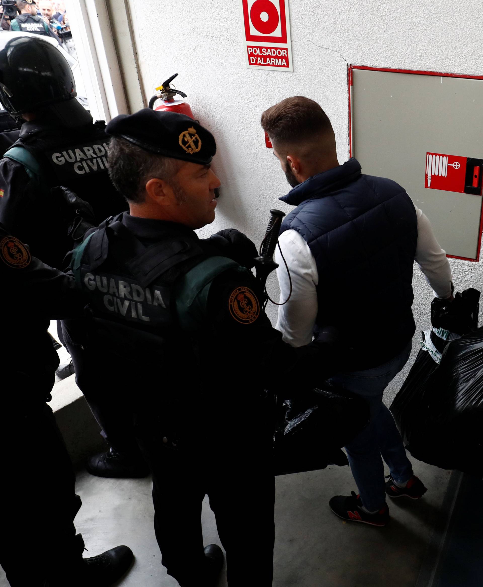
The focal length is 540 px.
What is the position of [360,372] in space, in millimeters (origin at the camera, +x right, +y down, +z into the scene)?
(380, 251, 1713)

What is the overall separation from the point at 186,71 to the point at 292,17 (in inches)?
26.2

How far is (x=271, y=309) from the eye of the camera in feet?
9.37

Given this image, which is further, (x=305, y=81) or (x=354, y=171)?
(x=305, y=81)

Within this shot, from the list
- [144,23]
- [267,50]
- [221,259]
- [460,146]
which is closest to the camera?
[221,259]

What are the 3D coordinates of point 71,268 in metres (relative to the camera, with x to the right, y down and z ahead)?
(-0.49, -0.07, 1.56)

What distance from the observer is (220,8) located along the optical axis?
7.43ft

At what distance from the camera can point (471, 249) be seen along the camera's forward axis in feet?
6.57

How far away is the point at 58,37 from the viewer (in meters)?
3.90

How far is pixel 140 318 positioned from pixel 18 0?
11.8 ft

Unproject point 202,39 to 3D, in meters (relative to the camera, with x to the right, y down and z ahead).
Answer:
(-0.17, -1.13, 2.40)

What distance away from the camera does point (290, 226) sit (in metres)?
1.49

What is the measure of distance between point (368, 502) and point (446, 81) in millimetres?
1516

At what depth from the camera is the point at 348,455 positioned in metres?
1.91

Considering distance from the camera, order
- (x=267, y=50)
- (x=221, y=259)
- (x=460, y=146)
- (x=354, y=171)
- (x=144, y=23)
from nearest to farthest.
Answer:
(x=221, y=259) → (x=354, y=171) → (x=460, y=146) → (x=267, y=50) → (x=144, y=23)

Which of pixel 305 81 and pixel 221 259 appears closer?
pixel 221 259

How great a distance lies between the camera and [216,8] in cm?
228

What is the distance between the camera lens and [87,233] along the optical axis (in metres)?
1.63

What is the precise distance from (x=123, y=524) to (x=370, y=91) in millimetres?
1969

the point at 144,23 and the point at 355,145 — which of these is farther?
the point at 144,23

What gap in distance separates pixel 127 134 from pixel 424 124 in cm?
111

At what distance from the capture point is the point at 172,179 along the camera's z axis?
1.30 m

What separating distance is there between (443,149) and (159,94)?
139 centimetres
